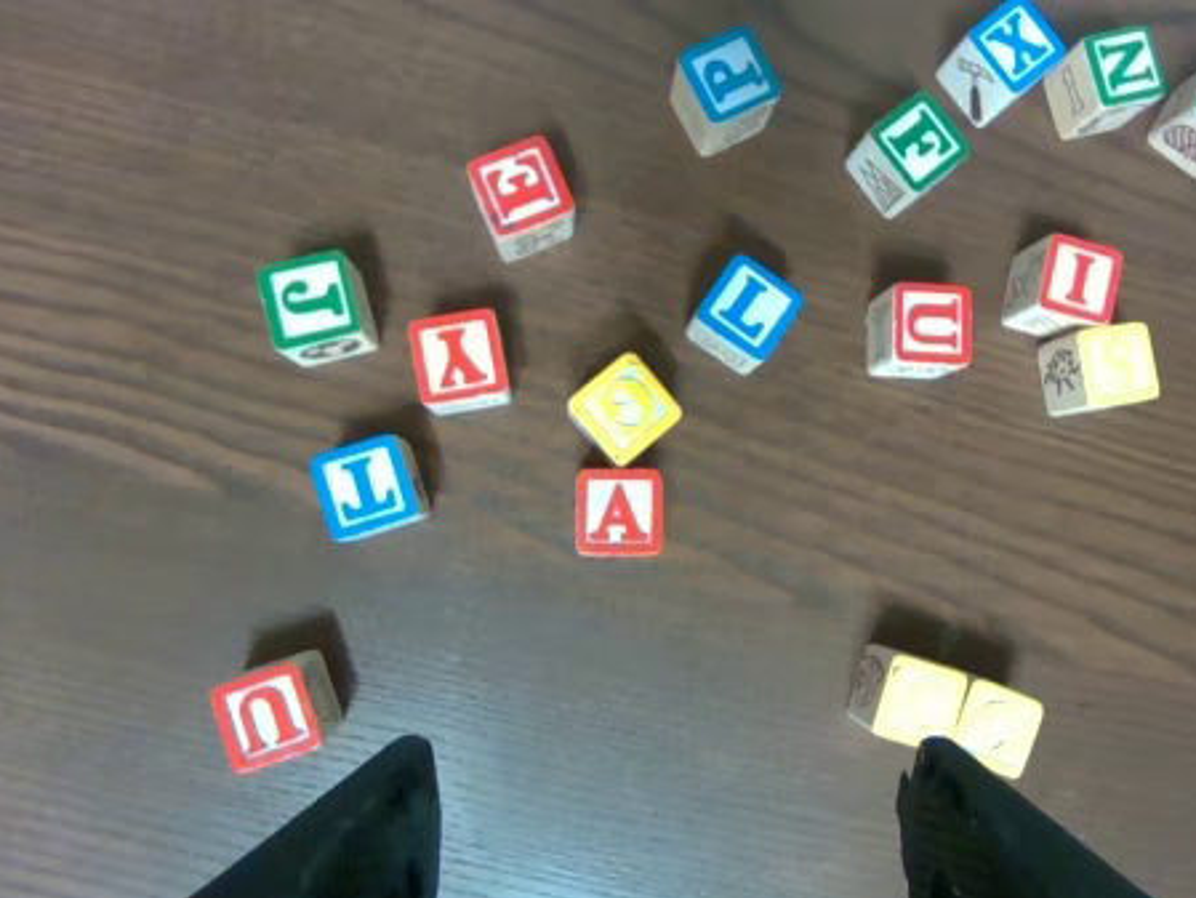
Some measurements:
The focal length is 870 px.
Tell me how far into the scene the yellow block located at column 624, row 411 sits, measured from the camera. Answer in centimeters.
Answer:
30.7cm.
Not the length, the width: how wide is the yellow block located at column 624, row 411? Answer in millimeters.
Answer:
31mm.
